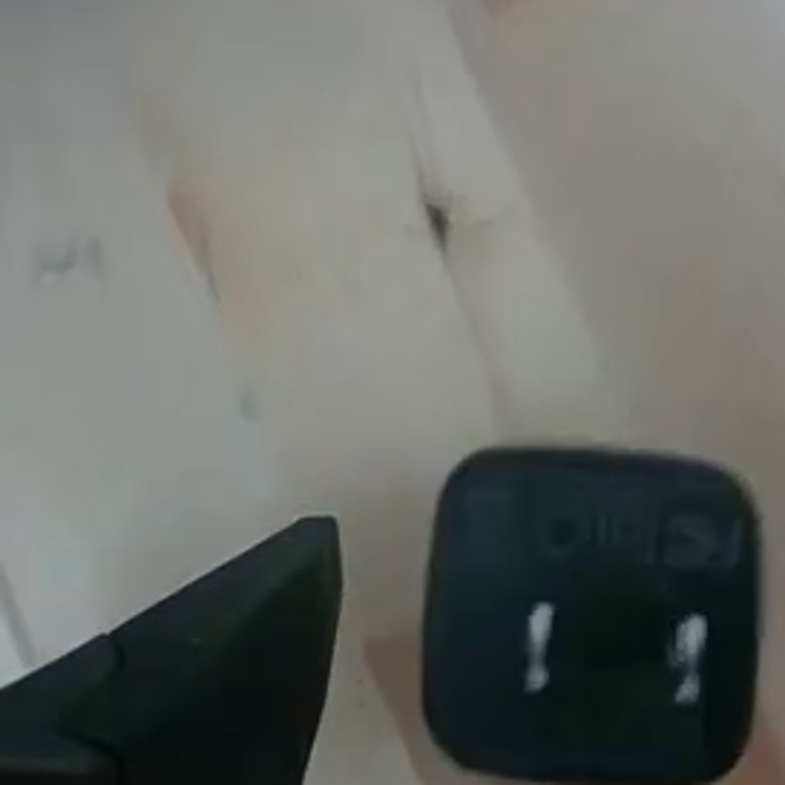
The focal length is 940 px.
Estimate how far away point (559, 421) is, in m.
0.129
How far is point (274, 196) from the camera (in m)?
0.131
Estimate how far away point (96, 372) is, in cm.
13.0
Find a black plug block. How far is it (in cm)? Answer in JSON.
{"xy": [588, 611], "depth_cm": 8.8}
